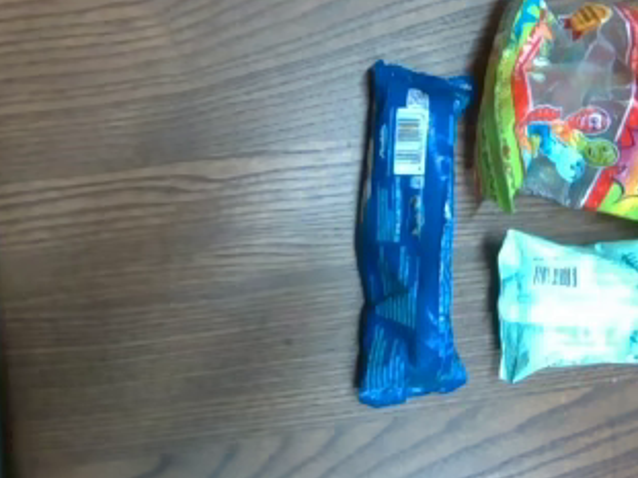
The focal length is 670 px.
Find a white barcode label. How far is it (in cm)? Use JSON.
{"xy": [409, 117], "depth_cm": 36.3}
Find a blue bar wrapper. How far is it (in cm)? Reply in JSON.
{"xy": [413, 368], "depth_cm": 35.4}
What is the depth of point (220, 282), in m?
0.381
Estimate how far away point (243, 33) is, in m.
0.390
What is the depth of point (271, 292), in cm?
38.2
